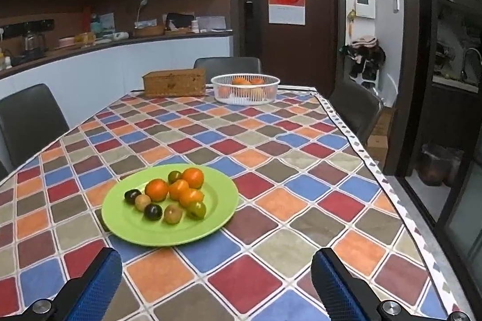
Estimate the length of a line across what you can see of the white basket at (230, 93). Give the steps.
Actual size: about 23.3 cm
Edge pixels: (213, 89), (277, 89)
Size in the image = 277 - 213 = 64 px
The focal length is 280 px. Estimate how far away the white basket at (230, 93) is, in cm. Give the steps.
Distance from the camera = focal length * actual size / size in the image = 280 * 23.3 / 64 = 101.9 cm
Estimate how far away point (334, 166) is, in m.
0.551
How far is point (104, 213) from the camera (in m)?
0.403
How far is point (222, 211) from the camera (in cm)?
41.0
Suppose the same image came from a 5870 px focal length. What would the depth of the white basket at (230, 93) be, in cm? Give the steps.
Distance from the camera = focal length * actual size / size in the image = 5870 * 23.3 / 64 = 2137.0 cm
